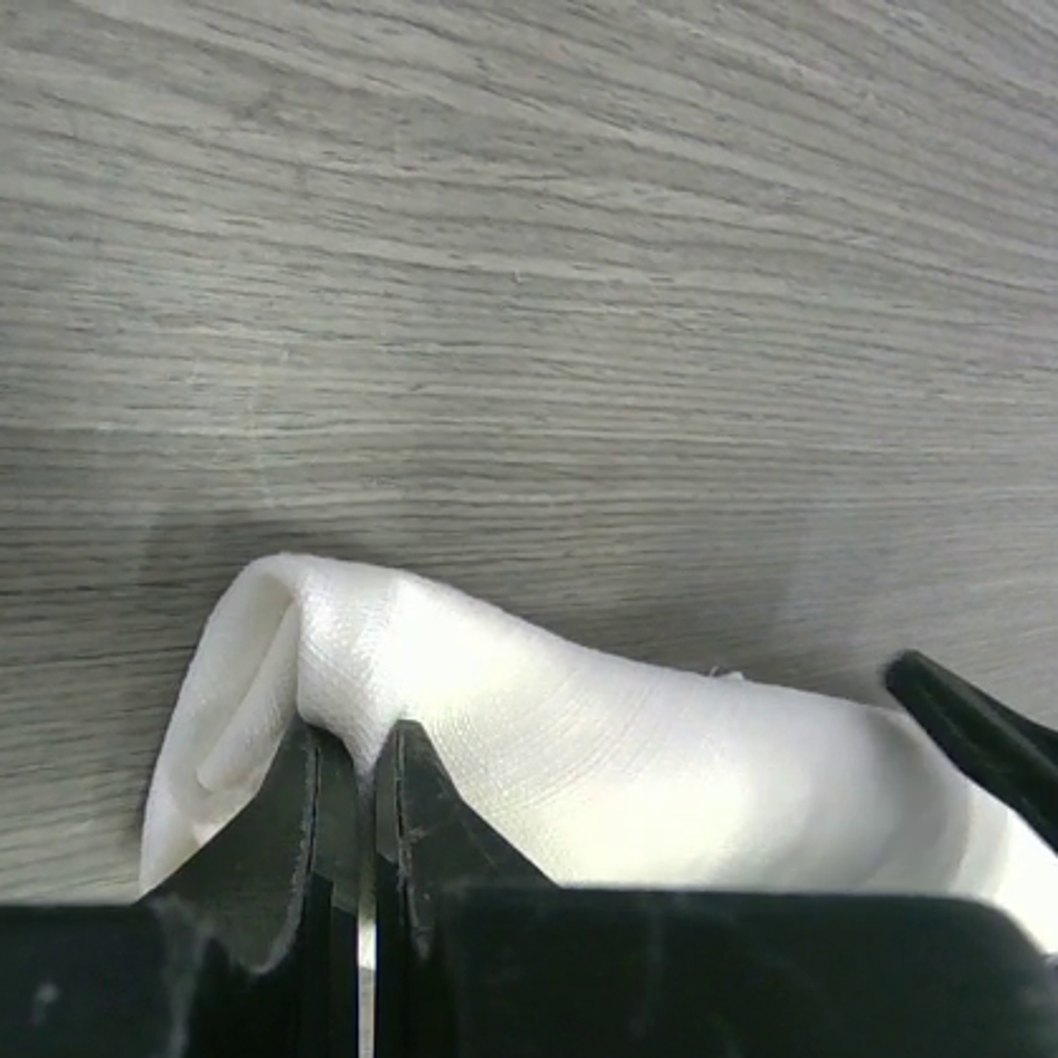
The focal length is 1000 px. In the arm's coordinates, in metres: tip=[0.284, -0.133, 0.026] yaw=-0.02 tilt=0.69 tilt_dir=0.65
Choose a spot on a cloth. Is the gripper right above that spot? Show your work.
Cloth: at (630, 771)
Spot straight below the gripper: (308, 685)
Gap right in the image ≈ 0.043 m
Gap up in the image ≈ -0.015 m
Image right, in the arm's axes = (cos(yaw), sin(yaw)) = (cos(-0.02), sin(-0.02)) = (1.000, -0.020)
Image up, in the arm's axes = (-sin(yaw), cos(yaw)) = (0.020, 1.000)
Move = gap right · image right + gap up · image up = 0.043 · (1.000, -0.020) + (-0.015) · (0.020, 1.000) = (0.043, -0.016) m
Target = tip + move = (0.284, -0.133) + (0.043, -0.016) = (0.327, -0.149) m
Length of the move = √(0.043² + (-0.016)²) = 0.046 m
Lined up (within 0.02 m)? 0.046 ≥ 0.02, so no
